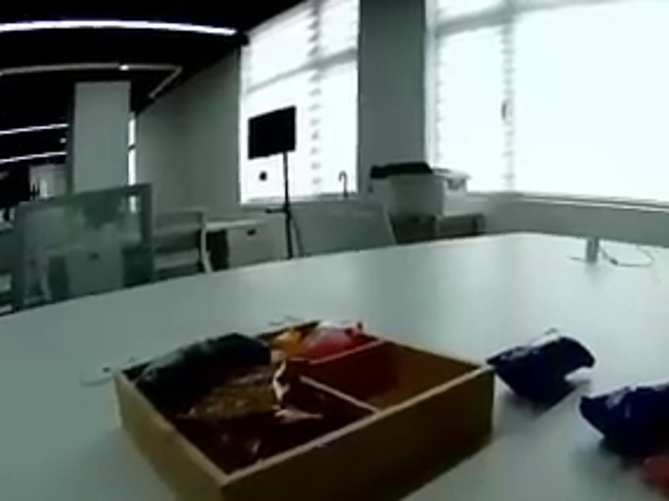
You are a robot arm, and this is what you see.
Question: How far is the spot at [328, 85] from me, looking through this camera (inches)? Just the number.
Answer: 148.8

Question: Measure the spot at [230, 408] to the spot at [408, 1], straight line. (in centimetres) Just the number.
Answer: 334.7

